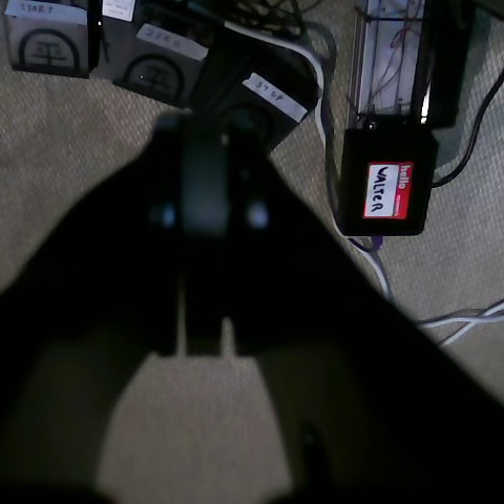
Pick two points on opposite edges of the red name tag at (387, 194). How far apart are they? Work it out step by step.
Actual size ≈ 6.7 cm
Edge pixels: (385, 218), (390, 161)
Apparent size = √((390 − 385)² + (218 − 161)²) = 57 px
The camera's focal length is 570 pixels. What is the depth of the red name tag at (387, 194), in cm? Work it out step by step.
Distance = focal length × actual size / apparent size = 570 × 6.7 / 57 = 67.0 cm
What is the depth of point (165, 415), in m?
0.93
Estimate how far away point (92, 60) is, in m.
0.64
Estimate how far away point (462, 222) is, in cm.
77.3
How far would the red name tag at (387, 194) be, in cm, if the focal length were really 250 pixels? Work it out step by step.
Distance = focal length × actual size / apparent size = 250 × 6.7 / 57 = 29.4 cm
